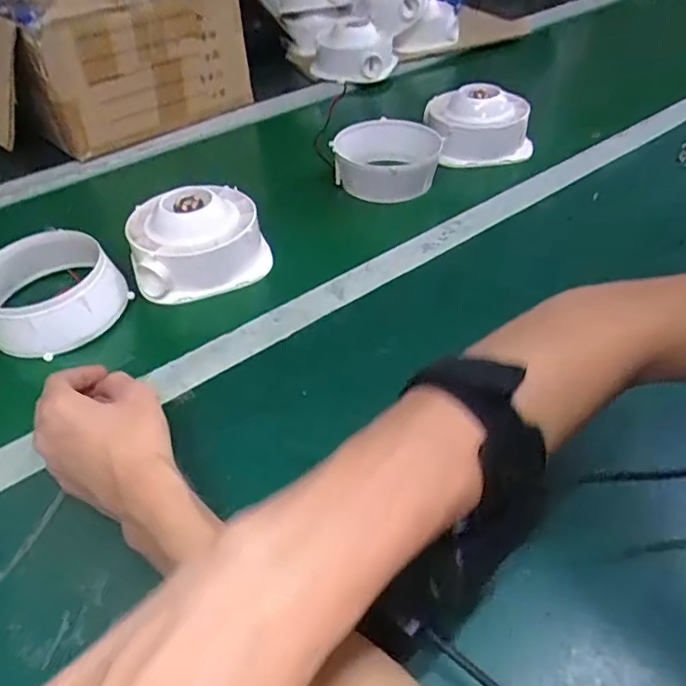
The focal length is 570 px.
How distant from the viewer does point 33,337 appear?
49.4cm

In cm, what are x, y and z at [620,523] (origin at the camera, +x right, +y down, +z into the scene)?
(17.5, 11.4, 36.2)

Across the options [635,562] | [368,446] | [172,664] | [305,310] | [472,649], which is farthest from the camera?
[305,310]

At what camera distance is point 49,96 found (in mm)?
699

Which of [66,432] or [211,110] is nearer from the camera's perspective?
[66,432]

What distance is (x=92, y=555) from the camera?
1.167ft

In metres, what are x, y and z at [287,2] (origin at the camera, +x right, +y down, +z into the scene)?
(-0.101, -0.624, 1.051)

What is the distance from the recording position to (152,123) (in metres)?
0.789

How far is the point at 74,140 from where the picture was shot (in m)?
0.748

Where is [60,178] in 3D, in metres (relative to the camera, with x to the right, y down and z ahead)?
(-0.361, -0.210, 0.735)

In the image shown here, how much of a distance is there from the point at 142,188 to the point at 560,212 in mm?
585

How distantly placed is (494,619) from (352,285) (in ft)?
1.044

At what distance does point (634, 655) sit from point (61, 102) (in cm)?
79.4

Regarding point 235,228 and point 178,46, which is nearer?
point 235,228

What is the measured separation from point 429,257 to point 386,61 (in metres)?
0.521

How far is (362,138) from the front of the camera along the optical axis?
72.5 cm

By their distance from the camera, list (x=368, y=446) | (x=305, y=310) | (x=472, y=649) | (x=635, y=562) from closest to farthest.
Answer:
(x=368, y=446) < (x=472, y=649) < (x=635, y=562) < (x=305, y=310)

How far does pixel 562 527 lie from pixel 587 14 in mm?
1134

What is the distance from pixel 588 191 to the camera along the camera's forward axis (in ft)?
2.150

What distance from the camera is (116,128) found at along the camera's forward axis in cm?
77.0

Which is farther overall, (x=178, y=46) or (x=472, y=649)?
(x=178, y=46)

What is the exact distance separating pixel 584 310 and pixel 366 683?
0.705ft

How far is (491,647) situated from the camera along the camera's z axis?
12.51 inches
